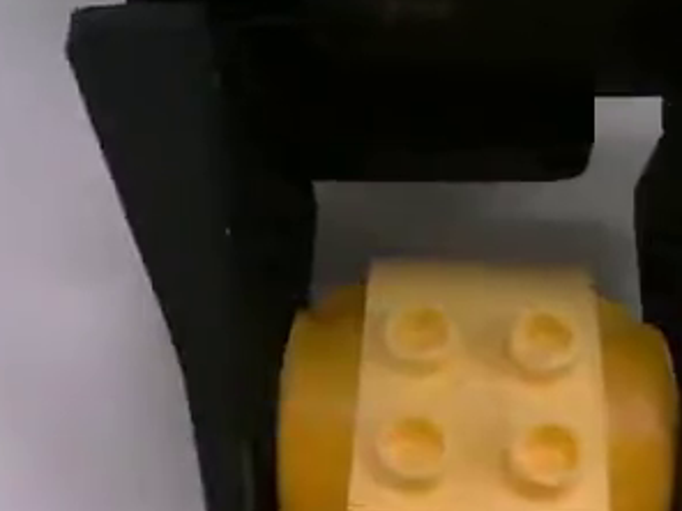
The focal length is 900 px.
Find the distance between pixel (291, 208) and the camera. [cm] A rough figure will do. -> 15 cm or so.
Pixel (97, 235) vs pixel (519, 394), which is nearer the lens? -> Pixel (519, 394) is closer to the camera.
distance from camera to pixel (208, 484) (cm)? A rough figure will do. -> About 12 cm from the camera.
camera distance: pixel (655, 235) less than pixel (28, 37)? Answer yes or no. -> yes
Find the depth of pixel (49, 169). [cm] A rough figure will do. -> I'd estimate 20 cm.
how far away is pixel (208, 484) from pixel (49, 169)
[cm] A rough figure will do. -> Best guess: 10 cm.
